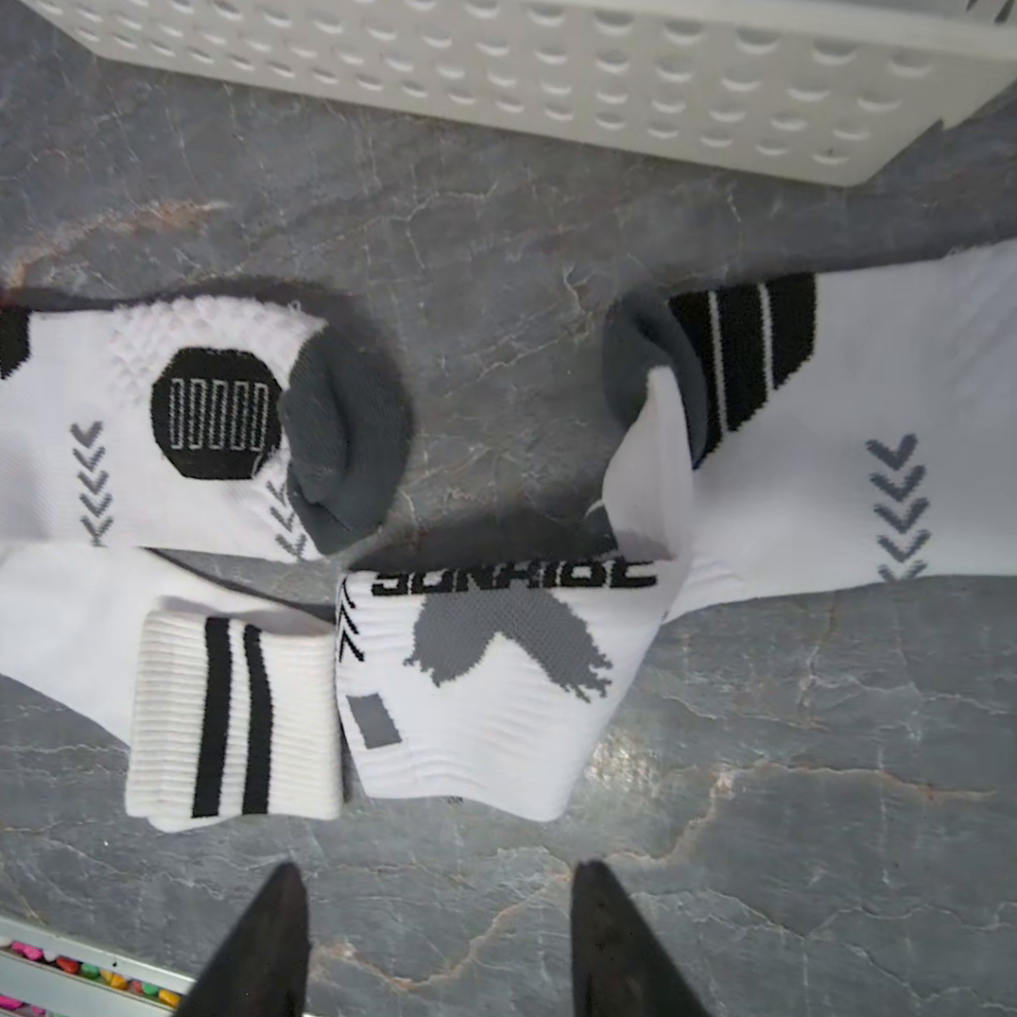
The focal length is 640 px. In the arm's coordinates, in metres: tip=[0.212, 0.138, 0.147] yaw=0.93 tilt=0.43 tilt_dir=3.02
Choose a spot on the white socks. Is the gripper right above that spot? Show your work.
White socks: at (503, 698)
Going straight down, the gripper lands at: (508, 693)
Gap right in the image ≈ -0.002 m
Gap up in the image ≈ -0.002 m
Image right, in the arm's axes = (cos(yaw), sin(yaw)) = (cos(0.93), sin(0.93)) = (0.598, 0.802)
Image up, in the arm's axes = (-sin(yaw), cos(yaw)) = (-0.802, 0.598)
Move = gap right * image right + gap up * image up = -0.002 * (0.598, 0.802) + (-0.002) * (-0.802, 0.598) = (0.000, -0.003) m
Target = tip + move = (0.212, 0.138) + (0.000, -0.003) = (0.212, 0.135) m
Length of the move = sqrt(0.000^2 + (-0.003)^2) = 0.003 m
Lined up (within 0.02 m)? 0.003 < 0.02, so yes
